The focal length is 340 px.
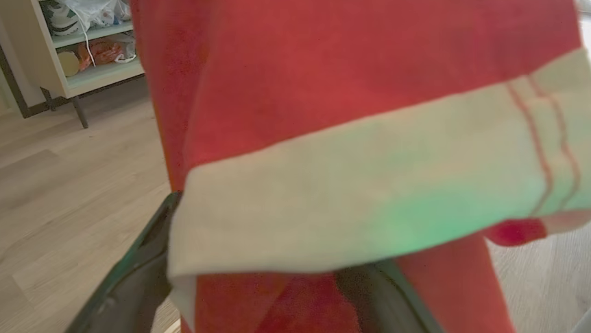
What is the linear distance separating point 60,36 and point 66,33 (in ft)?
0.08

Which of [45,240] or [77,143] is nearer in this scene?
[45,240]

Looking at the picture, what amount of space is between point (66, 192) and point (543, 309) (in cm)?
114.2

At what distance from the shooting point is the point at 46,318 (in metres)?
0.60

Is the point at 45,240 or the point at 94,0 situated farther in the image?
the point at 94,0

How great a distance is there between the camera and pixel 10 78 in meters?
1.21

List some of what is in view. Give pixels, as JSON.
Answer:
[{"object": "white-striped hem", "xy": [364, 187]}]

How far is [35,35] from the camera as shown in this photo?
3.523 feet

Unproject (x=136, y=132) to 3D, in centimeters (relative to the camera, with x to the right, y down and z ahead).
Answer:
(-60.2, -12.6, 122.0)

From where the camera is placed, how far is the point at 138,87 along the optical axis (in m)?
1.61

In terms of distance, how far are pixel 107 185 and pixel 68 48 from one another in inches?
28.02

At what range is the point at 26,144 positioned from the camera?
115.6cm

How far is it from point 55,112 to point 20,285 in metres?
1.01

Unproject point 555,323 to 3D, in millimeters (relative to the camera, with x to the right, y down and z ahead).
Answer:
(440, 265, 640)

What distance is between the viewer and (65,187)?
3.083ft

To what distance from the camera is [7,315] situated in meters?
0.60

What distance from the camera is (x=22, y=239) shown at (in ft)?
2.50
